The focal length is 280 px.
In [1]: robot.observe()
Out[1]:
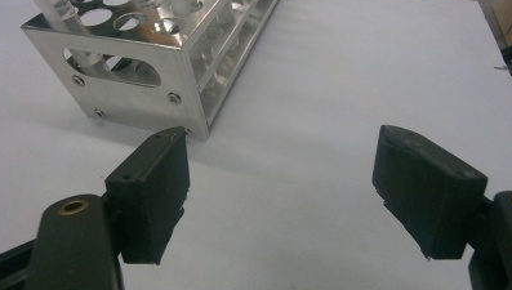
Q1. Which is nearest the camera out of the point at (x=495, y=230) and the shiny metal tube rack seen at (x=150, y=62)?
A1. the point at (x=495, y=230)

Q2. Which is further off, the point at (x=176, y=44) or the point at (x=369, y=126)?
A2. the point at (x=369, y=126)

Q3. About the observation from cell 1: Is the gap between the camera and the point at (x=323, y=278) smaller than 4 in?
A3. nope

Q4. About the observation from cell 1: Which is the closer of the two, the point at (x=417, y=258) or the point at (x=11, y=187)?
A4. the point at (x=417, y=258)

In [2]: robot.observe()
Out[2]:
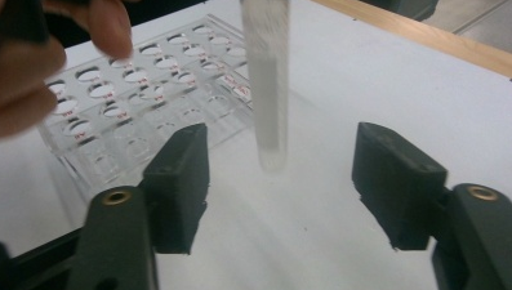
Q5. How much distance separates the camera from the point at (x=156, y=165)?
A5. 3 in

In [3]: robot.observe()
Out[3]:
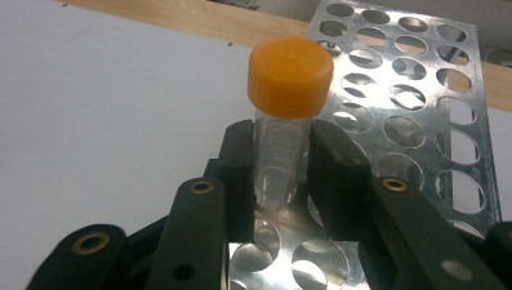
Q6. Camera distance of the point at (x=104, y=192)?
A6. 7 in

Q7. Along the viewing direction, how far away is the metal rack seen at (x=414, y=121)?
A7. 5 in

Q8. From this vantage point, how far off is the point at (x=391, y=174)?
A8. 4 in

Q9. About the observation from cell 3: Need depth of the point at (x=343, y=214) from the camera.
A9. 3 in

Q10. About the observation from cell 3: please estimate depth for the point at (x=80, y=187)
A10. 7 in

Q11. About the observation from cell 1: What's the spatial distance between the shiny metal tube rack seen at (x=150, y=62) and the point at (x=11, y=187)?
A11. 5 in

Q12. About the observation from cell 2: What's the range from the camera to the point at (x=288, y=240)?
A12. 7 in

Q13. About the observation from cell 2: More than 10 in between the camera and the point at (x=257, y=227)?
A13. nope

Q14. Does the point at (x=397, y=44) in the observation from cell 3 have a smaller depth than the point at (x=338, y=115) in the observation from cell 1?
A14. yep

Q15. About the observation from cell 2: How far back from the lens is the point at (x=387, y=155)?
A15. 3 in

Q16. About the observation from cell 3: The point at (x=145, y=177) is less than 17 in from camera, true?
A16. yep

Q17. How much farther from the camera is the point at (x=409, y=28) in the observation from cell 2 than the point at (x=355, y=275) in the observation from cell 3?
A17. 13 in

